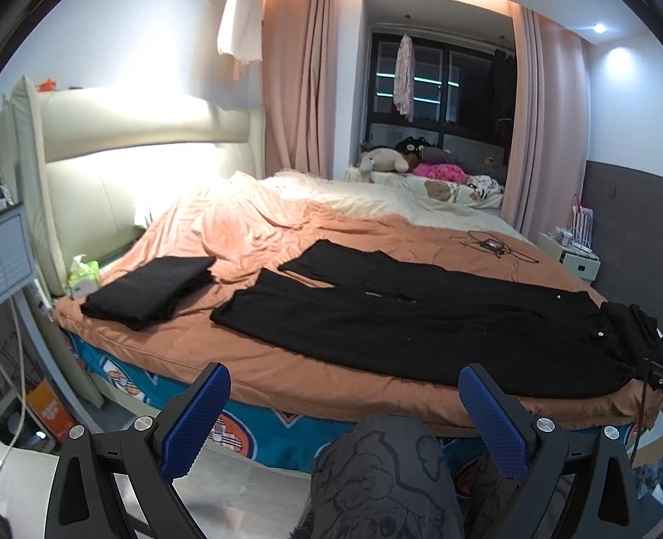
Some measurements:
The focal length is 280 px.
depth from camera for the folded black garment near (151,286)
480 mm
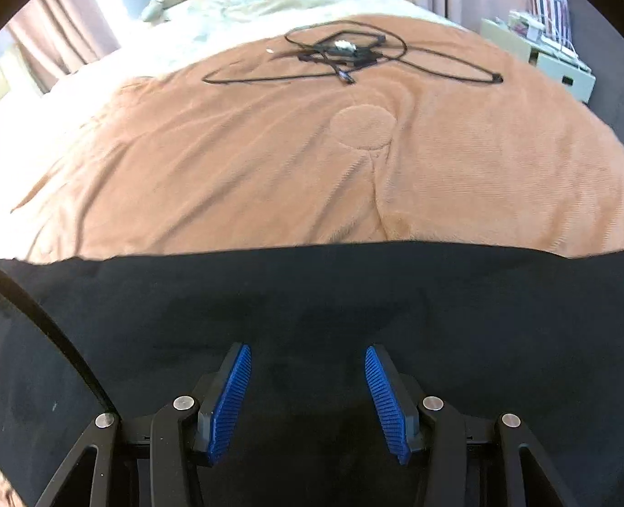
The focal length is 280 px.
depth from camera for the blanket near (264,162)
226 mm
